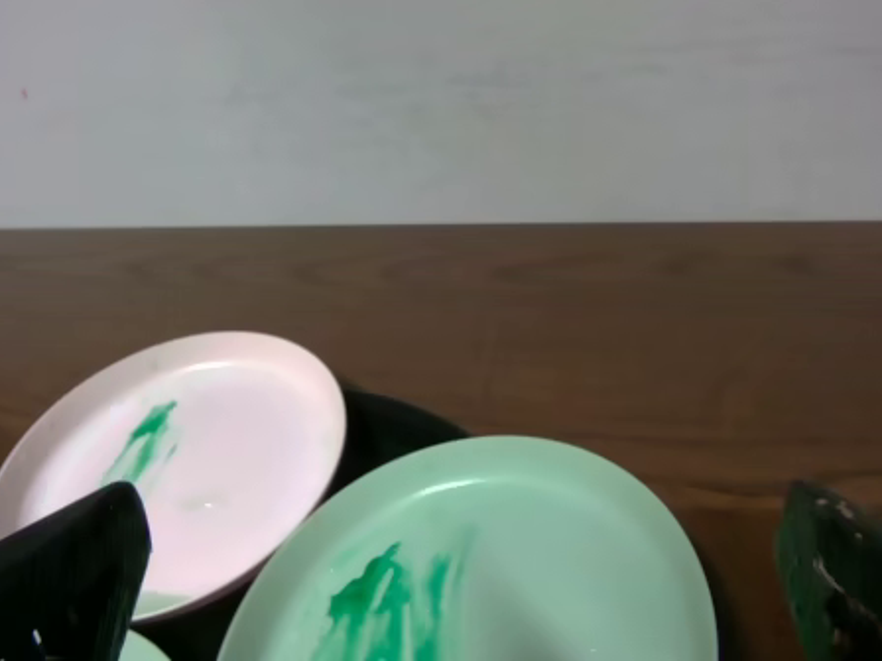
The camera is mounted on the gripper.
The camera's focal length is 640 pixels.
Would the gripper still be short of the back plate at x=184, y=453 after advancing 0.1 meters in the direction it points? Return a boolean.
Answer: true
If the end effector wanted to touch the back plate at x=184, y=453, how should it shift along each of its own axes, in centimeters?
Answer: 14.9 centimeters to the left / 15.0 centimeters down / 21.3 centimeters forward
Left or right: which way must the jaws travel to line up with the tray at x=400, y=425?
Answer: left
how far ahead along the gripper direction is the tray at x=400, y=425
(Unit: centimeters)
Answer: about 24.6 centimeters
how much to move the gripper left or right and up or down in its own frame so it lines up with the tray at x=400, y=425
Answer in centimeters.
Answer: 3.2 centimeters to the left / 15.4 centimeters down
